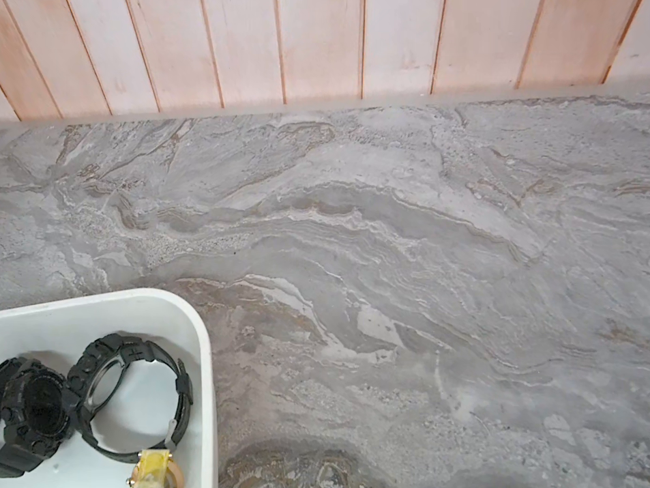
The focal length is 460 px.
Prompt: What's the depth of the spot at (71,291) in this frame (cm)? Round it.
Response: 36 centimetres

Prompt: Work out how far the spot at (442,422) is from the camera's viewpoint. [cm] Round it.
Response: 29 centimetres

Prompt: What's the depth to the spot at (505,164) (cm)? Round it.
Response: 42 centimetres

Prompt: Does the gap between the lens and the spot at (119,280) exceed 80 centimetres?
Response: No

